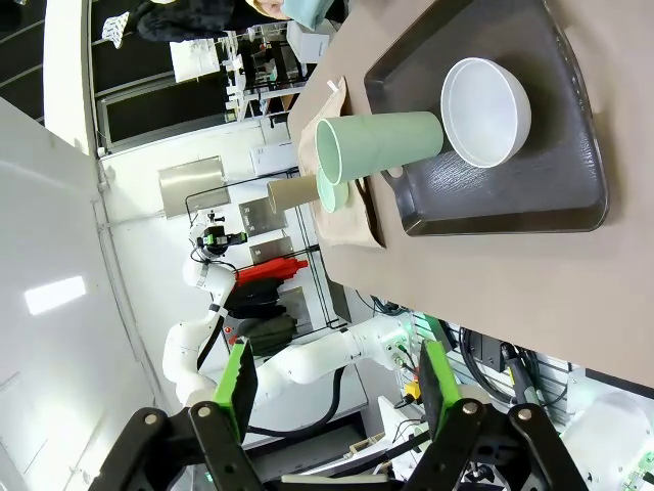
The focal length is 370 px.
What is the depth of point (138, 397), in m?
3.52
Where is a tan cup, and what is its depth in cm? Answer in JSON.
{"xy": [287, 193], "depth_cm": 94.8}
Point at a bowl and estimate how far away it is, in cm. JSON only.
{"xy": [484, 101], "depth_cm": 36.8}
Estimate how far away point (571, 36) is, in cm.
24.5
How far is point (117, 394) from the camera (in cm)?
311.6
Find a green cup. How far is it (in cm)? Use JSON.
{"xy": [358, 147], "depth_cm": 43.0}
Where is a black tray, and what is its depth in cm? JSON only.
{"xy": [550, 188], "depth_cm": 33.5}
